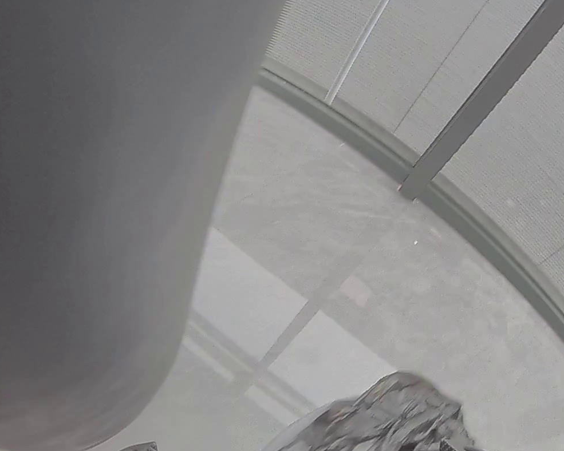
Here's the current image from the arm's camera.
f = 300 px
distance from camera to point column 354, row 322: 510 mm
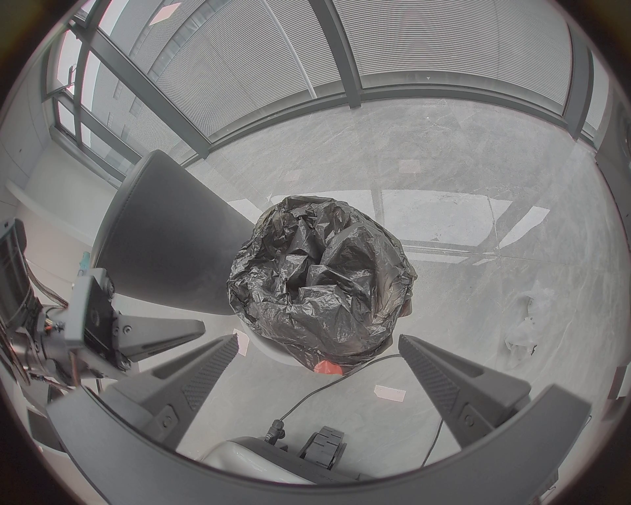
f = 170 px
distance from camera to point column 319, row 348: 144 mm
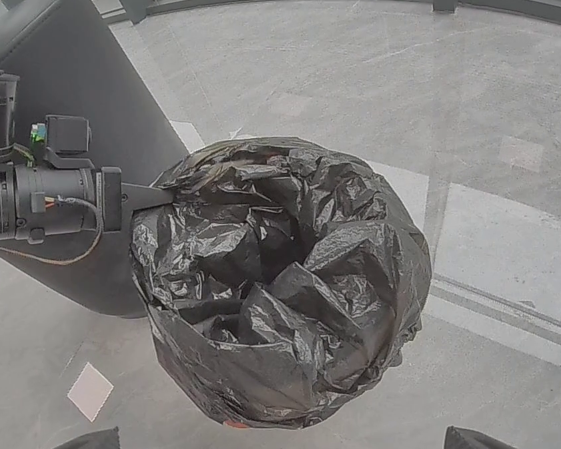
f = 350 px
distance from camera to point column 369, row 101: 715 mm
